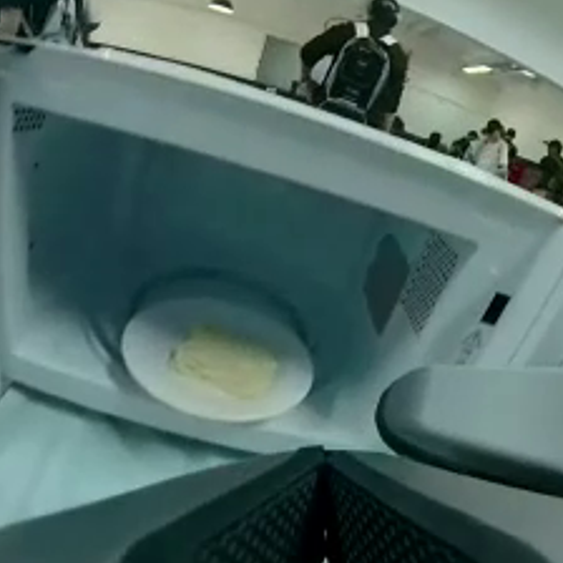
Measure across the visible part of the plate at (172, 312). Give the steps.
Real size ≈ 15.4 cm
Opposite edges: (129, 322), (313, 383)
Size in the image = √((313 − 129)² + (383 − 322)²) = 194 px
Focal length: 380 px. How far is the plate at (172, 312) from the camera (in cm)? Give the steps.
Depth = focal length × real size ÷ size in the image = 380 × 15.4 ÷ 194 = 30.2 cm
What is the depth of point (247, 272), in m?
0.456
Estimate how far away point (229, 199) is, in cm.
43.8
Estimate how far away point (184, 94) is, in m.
0.167
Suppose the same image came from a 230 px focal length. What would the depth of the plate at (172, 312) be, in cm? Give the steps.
Depth = focal length × real size ÷ size in the image = 230 × 15.4 ÷ 194 = 18.3 cm
